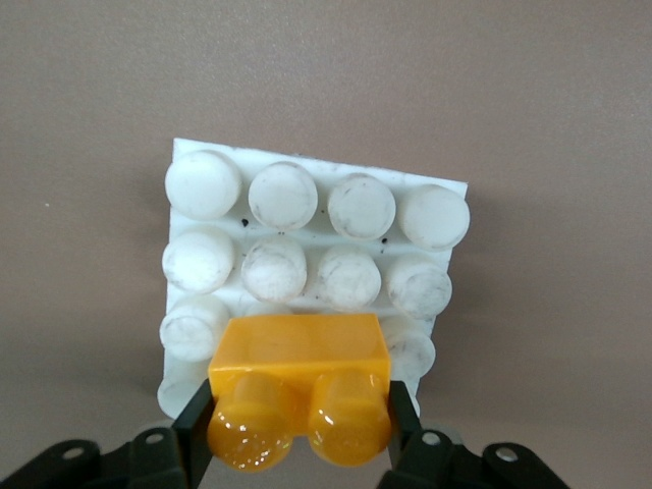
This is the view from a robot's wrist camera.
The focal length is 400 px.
Question: As seen in the photo, which lies farther from the camera: the point at (203,156) or the point at (142,465)?
Answer: point at (203,156)

Question: How far away does the point at (324,328) sit from the point where this was shot (centimetres)? Roughly is fine. Leave out the unit.
Answer: 15

Question: The point at (326,264): less than 9cm from camera? (Y/N)
Answer: N

Question: distance camera the point at (219,410)
Measure in centimetres. Roughly is fine. Leave out the unit.
Answer: 12

Question: what's the real distance the point at (269,460) to the point at (438,449)
Measure in centimetres. Roughly is fine. Leave out the unit.
Answer: 5

Question: Find the depth of the point at (269,460). Measure in centimetres. Roughly is fine. Leave out the unit.
Answer: 12

